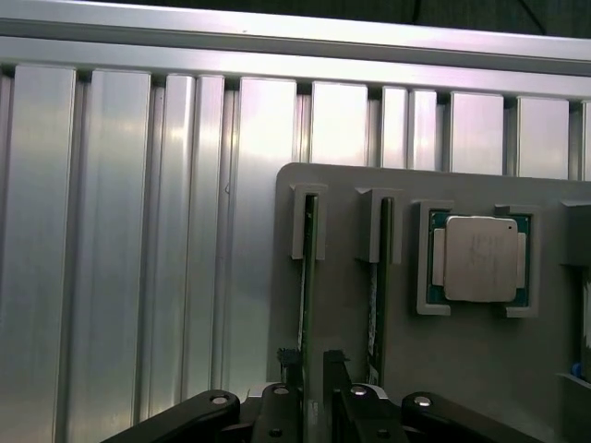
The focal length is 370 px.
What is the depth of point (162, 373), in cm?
19.3
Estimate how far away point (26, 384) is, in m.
0.188
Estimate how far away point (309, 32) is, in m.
0.203
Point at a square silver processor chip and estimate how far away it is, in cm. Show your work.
Location: (481, 244)
Edge pixels: (480, 301), (482, 217)
Span in the image = sqrt((482 - 480)^2 + (301 - 217)^2) = 84 px
Actual span ≈ 4.2 cm
Depth = focal length * actual span / span in the image = 370 * 4.2 / 84 = 18.5 cm
